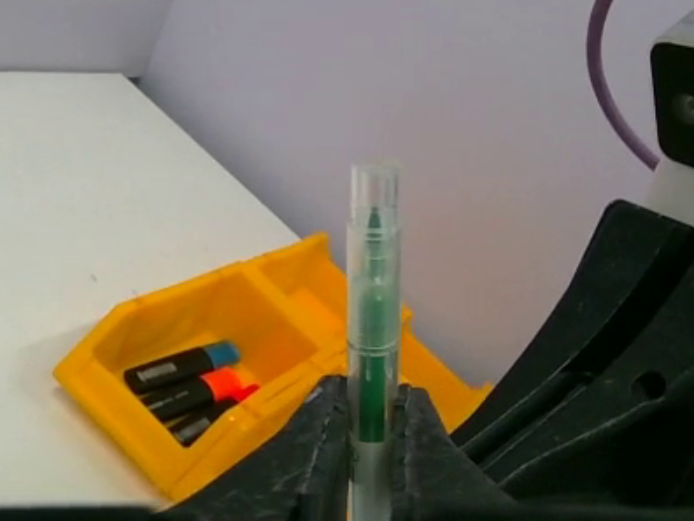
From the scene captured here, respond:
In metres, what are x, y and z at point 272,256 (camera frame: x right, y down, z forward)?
(-0.069, -0.002, 0.657)

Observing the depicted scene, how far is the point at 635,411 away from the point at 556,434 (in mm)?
20

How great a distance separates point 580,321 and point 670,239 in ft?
0.106

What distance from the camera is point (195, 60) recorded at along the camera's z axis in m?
0.926

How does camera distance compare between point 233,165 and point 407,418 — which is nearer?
point 407,418

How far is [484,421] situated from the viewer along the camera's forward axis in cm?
16.7

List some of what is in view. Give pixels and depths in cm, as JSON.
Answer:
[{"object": "pen", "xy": [374, 299], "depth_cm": 12.0}]

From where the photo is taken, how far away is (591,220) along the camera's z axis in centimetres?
72.4

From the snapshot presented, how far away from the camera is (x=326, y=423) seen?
11.3cm

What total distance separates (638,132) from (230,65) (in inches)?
19.74

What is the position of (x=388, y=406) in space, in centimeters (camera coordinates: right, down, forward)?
(0.8, 2.7, 12.6)

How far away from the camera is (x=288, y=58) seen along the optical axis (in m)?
0.859

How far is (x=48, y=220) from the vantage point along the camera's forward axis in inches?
25.59

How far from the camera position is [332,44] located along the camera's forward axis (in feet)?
2.710

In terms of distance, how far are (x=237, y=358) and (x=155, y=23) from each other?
0.517m

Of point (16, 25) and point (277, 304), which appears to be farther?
point (16, 25)

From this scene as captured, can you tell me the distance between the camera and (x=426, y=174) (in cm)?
80.4

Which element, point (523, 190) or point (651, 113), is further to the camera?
point (523, 190)
